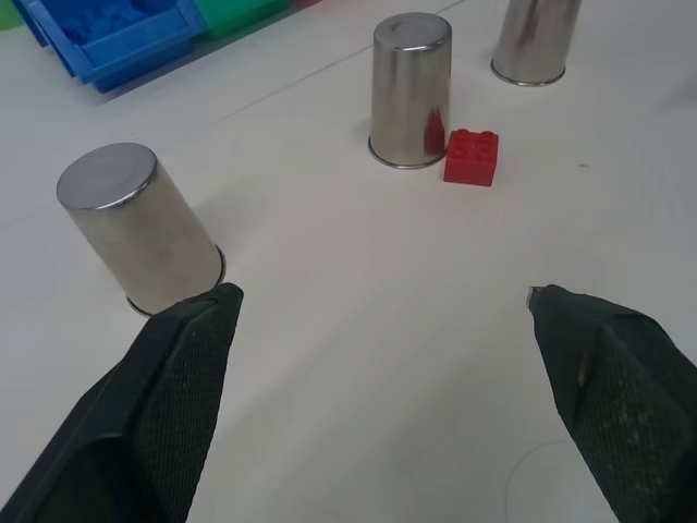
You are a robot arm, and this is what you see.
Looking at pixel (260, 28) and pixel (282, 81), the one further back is pixel (260, 28).
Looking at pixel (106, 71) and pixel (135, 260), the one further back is pixel (106, 71).
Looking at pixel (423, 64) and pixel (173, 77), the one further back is pixel (173, 77).
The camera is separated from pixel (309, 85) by 36.6 centimeters.
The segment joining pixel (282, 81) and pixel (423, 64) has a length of 16.7 centimeters.
